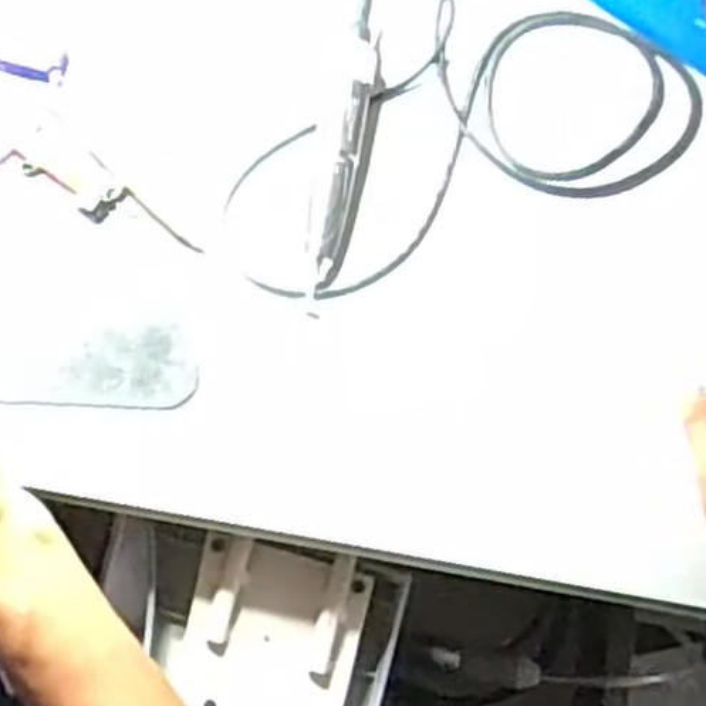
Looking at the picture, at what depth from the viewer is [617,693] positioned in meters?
0.64

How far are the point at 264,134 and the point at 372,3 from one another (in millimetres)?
121

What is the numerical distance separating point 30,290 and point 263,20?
0.22 meters

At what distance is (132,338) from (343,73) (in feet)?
0.67

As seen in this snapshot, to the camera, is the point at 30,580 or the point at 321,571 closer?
the point at 30,580

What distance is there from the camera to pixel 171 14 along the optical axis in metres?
0.64

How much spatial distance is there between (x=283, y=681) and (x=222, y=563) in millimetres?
73

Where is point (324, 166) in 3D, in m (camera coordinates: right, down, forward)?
(-0.017, -0.108, 0.595)

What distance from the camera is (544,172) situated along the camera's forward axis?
0.63 metres

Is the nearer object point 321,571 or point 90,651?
point 90,651

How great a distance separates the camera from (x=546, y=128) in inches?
25.31

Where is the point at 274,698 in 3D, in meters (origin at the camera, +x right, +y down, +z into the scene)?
(-0.044, 0.191, 0.575)

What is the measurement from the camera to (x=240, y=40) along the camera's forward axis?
0.63 meters

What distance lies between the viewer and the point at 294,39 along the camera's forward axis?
631 millimetres

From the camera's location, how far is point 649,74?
668 millimetres

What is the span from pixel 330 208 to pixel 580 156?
163mm

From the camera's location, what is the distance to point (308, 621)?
585 millimetres

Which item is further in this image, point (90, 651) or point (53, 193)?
point (53, 193)

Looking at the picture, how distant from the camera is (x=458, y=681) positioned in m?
0.66

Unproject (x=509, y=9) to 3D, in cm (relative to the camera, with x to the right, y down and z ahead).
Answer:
(10.2, -22.5, 67.5)

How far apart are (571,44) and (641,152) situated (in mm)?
90
